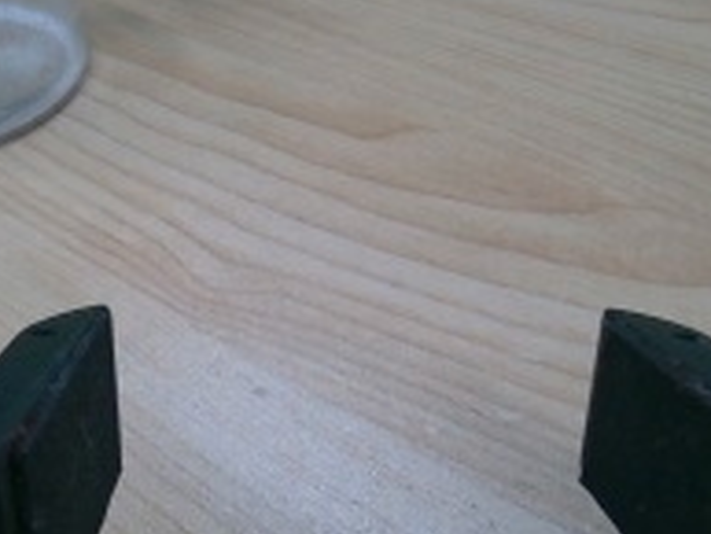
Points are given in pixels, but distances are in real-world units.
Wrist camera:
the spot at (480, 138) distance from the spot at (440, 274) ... 2 in
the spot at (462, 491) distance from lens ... 5 in
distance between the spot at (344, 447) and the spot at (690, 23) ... 7 in
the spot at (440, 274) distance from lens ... 7 in
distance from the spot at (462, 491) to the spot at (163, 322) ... 3 in
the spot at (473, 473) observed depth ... 5 in
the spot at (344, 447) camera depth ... 5 in
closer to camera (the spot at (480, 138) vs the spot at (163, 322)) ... the spot at (163, 322)
